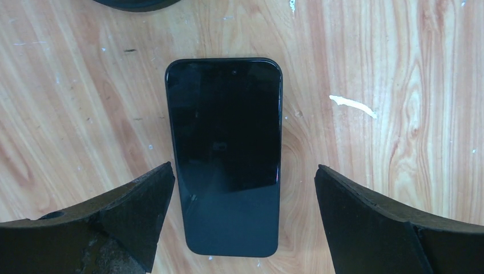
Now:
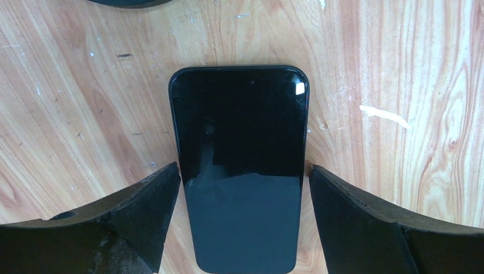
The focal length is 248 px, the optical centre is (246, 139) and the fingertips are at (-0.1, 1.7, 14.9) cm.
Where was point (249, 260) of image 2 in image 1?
[234, 242]
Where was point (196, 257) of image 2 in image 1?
[186, 239]
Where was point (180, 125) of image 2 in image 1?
[174, 111]
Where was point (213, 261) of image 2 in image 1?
[201, 242]
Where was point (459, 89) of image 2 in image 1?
[415, 82]
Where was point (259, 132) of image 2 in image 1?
[241, 116]
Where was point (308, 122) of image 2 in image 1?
[284, 111]
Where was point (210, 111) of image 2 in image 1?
[199, 97]
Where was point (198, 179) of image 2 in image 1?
[190, 164]
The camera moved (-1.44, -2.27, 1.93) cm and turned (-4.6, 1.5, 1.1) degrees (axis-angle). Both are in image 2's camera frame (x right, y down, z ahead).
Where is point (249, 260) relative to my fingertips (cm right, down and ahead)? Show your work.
Match in image 1: (234, 242)
Lens distortion: small
Without the rotation = (234, 242) rotated by (4.6, -1.5, -1.1) degrees = (230, 220)
Disparity in y = 220 - 260 = -40 px
Pixels from centre = 220 - 139 = 81 px
Depth = (focal length * move down - pixels from centre * move ahead) / disparity = (248 * (-2.27) - 81 * 1.93) / (-40) = (-562.96 - 156.33) / (-40) = -719.29 / (-40) = 18.0 cm
Right of the camera = (x - centre x) * depth / focal length = (249 - 246) * 18.0 / 248 = 0.2 cm
Down from the camera = (y - centre y) * depth / focal length = (260 - 139) * 18.0 / 248 = 8.8 cm
From the fingertips = (right, down, depth) - fingertips = (0.2, 8.8, 18.0) - (-0.1, 1.7, 14.9) = (0.3, 7.1, 3.1) cm
Between the fingers? no
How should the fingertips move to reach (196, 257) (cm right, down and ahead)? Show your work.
Match in image 1: (186, 239)
Lens distortion: small
Without the rotation = (186, 239) rotated by (4.6, -1.5, -1.1) degrees = (183, 218)
Disparity in y = 218 - 257 = -39 px
Pixels from centre = 218 - 139 = 79 px
Depth = (focal length * move down - pixels from centre * move ahead) / disparity = (248 * (-2.27) - 79 * 1.93) / (-39) = (-562.96 - 152.47) / (-39) = -715.43 / (-39) = 18.3 cm
Right of the camera = (x - centre x) * depth / focal length = (196 - 246) * 18.3 / 248 = -3.7 cm
Down from the camera = (y - centre y) * depth / focal length = (257 - 139) * 18.3 / 248 = 8.7 cm
From the fingertips = (right, down, depth) - fingertips = (-3.7, 8.7, 18.3) - (-0.1, 1.7, 14.9) = (-3.6, 7.0, 3.4) cm
Between the fingers? no
